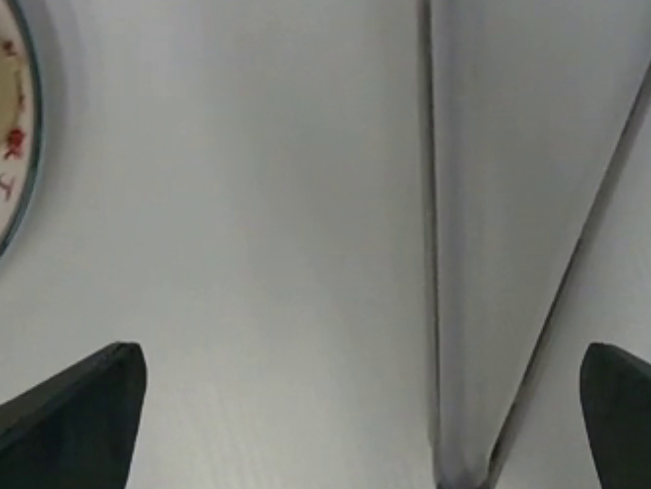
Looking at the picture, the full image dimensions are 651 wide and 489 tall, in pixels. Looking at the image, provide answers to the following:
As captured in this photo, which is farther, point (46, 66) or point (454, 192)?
point (46, 66)

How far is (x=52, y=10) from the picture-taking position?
1.130 ft

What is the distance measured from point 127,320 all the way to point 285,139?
10.5 cm

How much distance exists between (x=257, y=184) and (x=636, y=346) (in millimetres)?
168

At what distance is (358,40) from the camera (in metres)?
0.319

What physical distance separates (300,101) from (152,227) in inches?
3.30

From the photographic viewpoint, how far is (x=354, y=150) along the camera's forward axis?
0.320 metres

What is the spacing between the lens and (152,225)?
0.338 metres

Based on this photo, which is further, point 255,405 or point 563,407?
point 255,405

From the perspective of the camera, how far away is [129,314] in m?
0.341

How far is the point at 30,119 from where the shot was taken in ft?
1.071

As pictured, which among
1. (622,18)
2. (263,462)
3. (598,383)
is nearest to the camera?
(598,383)

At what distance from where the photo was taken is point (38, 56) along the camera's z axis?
346mm

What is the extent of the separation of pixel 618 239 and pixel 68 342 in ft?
0.784

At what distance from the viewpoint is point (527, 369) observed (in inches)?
12.12

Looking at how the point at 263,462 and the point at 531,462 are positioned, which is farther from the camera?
the point at 263,462

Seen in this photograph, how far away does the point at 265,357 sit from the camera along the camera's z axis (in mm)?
330

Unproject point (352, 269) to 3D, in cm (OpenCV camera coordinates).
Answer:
(1.1, 1.0, 32.2)

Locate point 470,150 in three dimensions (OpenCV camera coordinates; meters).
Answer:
(0.059, -0.038, 0.311)

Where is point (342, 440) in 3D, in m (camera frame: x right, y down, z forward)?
(0.007, 0.083, 0.324)

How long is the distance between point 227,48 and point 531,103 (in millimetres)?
128

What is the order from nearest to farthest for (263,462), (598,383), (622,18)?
(598,383) → (622,18) → (263,462)

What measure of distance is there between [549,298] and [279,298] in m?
0.112
